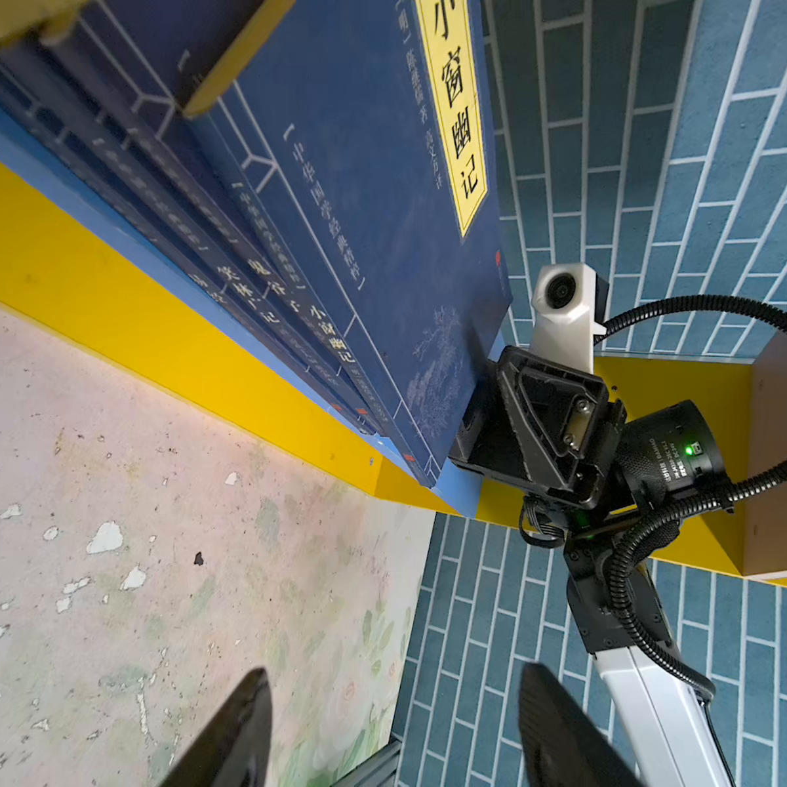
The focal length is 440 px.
In the wrist camera image, the vertical offset of the yellow label at [440, 31] from the gripper's pointing line is thirteen centimetres up.
The remaining forward travel before the fingers are even with the yellow label at [440, 31] is twelve centimetres.
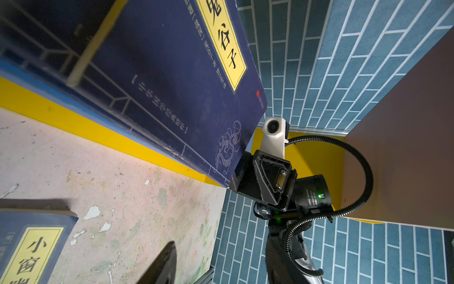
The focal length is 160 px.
In the wrist camera image, the vertical offset of the yellow label at [220, 22] from the gripper's pointing line is twelve centimetres up.
The remaining forward travel before the fingers are even with the top book at [163, 70] is five centimetres.
